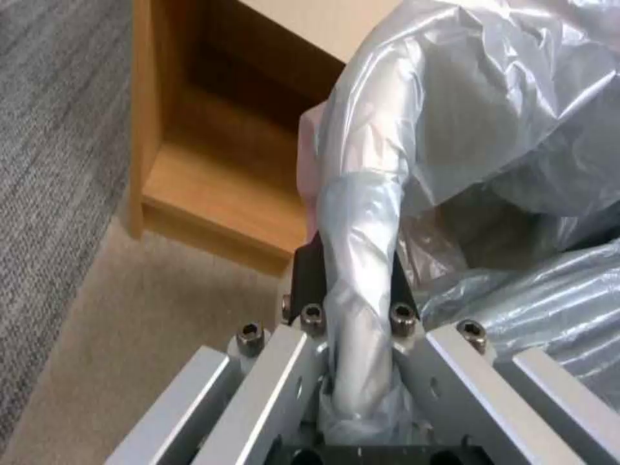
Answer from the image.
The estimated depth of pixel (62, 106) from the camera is 46.0cm.
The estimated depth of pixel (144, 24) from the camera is 25.6cm.
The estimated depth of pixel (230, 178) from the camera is 43.5cm.
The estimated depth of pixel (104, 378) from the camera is 33.1cm.
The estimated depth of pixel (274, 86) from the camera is 58.3cm.
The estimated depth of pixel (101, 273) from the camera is 37.7cm.
